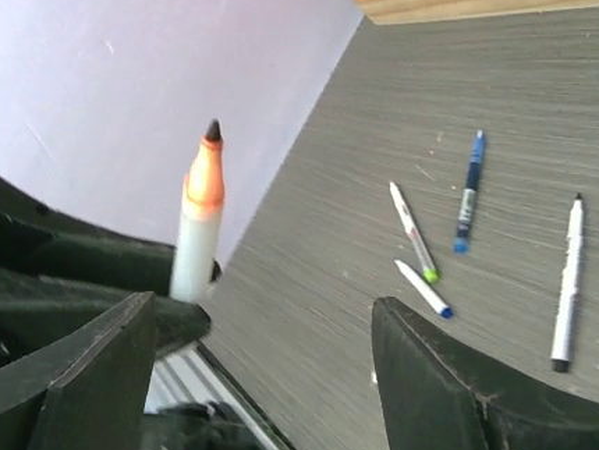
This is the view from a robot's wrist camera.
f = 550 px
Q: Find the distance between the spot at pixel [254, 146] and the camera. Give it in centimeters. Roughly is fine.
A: roughly 79 cm
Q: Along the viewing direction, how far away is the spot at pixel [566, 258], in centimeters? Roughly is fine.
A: roughly 41 cm
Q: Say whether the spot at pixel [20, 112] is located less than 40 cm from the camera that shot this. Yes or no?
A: no
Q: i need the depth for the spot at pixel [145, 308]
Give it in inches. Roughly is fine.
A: roughly 5 in
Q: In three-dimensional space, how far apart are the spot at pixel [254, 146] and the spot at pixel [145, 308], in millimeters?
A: roughly 670 mm
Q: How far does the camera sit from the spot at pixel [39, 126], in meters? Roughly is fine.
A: roughly 0.64 m
